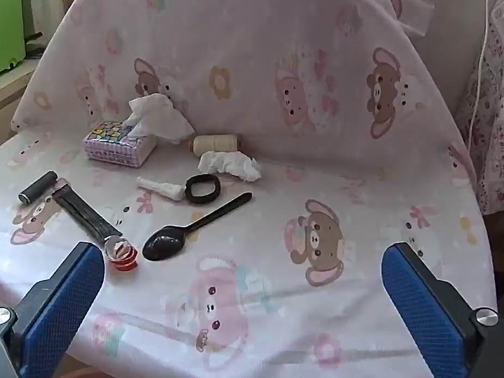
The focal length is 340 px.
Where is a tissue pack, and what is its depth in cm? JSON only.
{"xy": [108, 143], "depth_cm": 34.3}
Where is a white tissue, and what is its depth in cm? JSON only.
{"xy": [154, 116], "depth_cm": 36.0}
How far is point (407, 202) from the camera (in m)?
0.313
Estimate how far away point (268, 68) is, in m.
0.323
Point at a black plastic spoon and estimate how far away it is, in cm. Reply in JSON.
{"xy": [169, 239], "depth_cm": 26.6}
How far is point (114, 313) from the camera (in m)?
0.206
